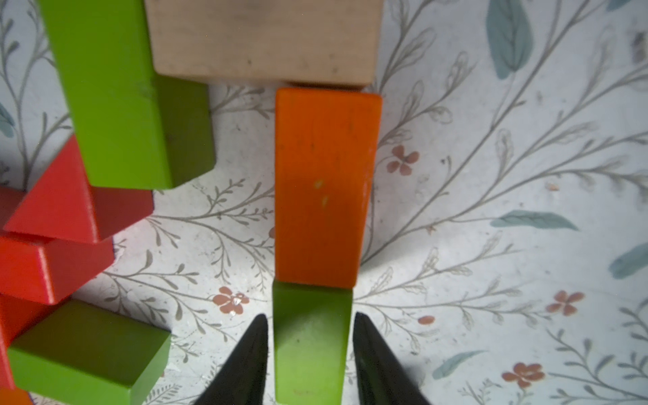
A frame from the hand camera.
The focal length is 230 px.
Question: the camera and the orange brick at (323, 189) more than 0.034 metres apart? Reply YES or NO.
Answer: YES

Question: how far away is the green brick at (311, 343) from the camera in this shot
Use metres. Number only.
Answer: 0.088

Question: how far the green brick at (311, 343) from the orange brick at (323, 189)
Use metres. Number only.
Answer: 0.058

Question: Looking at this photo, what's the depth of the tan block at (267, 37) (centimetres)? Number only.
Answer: 5.8

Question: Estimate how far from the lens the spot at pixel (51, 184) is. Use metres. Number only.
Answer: 0.078

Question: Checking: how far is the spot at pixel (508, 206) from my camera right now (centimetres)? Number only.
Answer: 9.5

